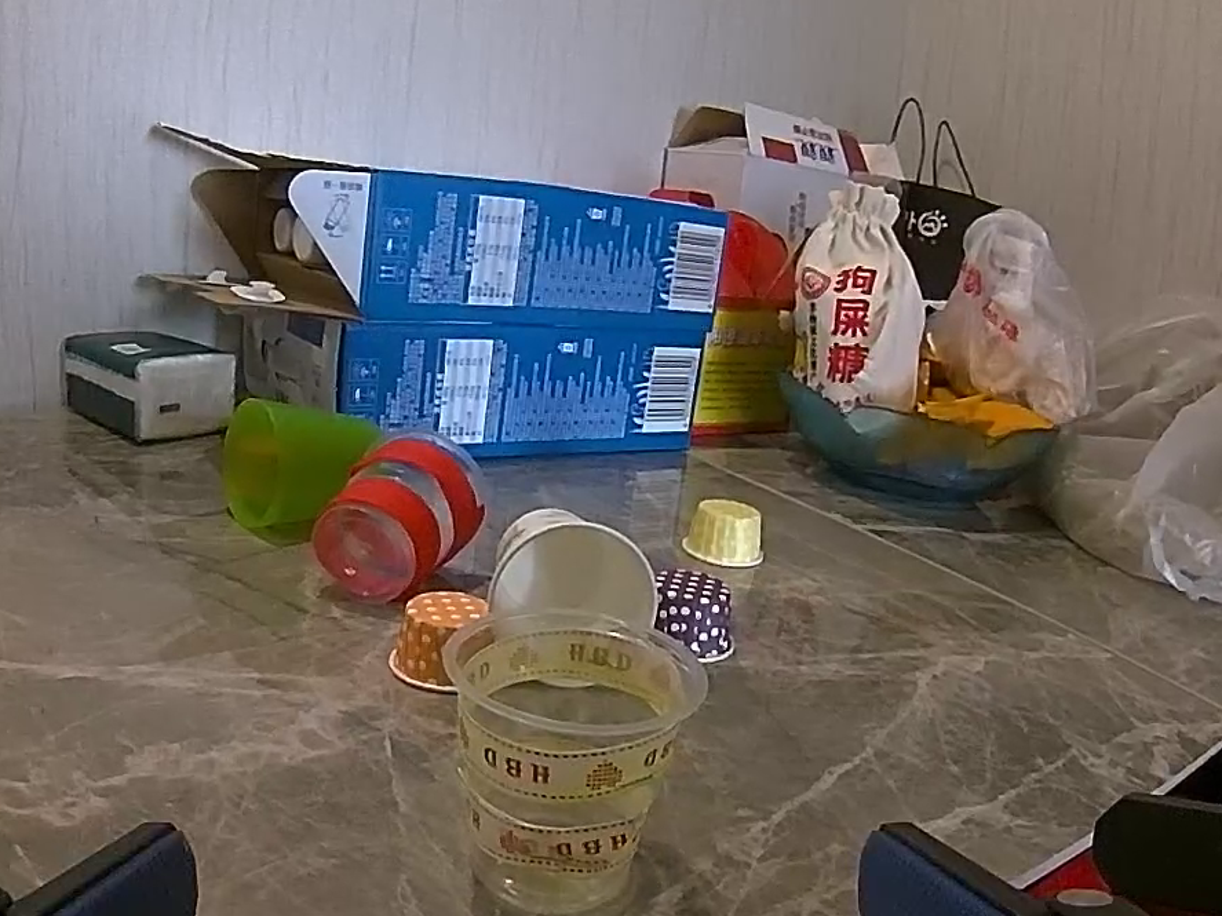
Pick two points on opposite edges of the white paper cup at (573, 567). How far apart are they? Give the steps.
Actual size ≈ 6.7 cm
Edges: (494, 562), (653, 574)
Size in the image = sqrt((653 - 494)^2 + (574 - 562)^2) = 159 px
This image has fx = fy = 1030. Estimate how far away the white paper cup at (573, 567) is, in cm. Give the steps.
Depth = focal length * actual size / size in the image = 1030 * 6.7 / 159 = 43.4 cm
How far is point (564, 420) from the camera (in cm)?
77.2
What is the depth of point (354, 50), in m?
0.824
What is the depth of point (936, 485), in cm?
75.9
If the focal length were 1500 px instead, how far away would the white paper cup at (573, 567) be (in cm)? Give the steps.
Depth = focal length * actual size / size in the image = 1500 * 6.7 / 159 = 63.2 cm
